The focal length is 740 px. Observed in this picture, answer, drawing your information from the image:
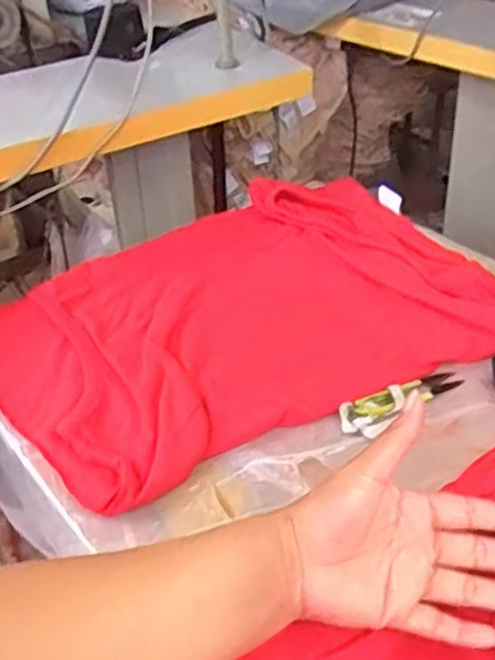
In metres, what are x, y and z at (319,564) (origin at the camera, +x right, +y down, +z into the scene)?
(0.036, 0.118, 0.376)

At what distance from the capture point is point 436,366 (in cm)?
64.1

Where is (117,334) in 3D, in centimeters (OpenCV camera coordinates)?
(-12.0, 0.4, 69.1)

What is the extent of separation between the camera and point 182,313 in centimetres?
71.7

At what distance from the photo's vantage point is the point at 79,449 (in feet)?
1.856

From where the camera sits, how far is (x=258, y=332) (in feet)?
2.262

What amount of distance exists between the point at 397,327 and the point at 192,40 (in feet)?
2.016

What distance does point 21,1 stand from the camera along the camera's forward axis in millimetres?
947

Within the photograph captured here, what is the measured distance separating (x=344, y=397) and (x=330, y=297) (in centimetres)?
13.8

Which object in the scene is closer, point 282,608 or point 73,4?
point 282,608

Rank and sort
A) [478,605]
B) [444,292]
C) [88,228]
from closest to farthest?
[478,605]
[444,292]
[88,228]

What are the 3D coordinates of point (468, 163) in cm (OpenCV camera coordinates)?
(35.9, -27.0, 121.1)

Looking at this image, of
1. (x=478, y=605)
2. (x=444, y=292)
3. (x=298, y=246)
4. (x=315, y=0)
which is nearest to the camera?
(x=478, y=605)

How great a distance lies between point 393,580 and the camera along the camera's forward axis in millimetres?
401

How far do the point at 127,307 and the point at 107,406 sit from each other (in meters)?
0.155

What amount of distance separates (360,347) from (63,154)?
39.2cm

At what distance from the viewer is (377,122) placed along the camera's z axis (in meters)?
1.502

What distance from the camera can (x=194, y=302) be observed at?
73.0cm

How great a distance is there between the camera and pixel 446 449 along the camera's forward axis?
573 millimetres

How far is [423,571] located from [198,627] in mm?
135

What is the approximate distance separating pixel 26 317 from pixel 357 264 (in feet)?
1.095

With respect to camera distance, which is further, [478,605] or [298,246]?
[298,246]

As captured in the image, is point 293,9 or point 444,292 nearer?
point 444,292
